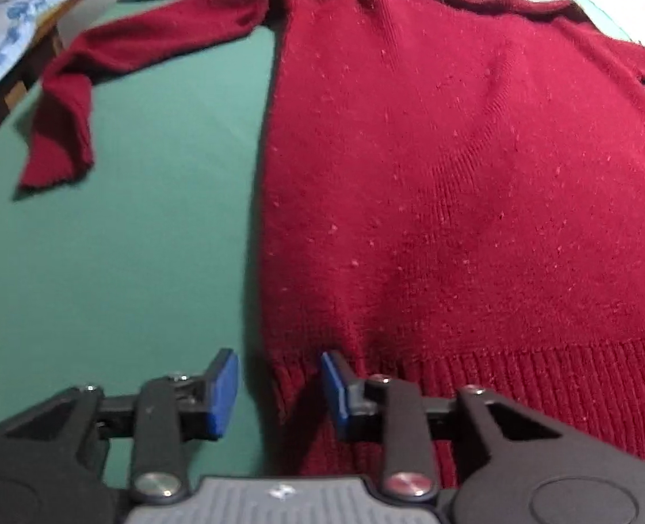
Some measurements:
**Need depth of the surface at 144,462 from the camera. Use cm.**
6.3 centimeters

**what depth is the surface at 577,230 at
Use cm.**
23.4 centimeters

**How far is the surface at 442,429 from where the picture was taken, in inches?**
3.8 inches

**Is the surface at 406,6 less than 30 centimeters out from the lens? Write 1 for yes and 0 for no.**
0

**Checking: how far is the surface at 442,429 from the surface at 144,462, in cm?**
6.9 centimeters

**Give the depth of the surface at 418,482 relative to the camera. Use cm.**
6.2 centimeters

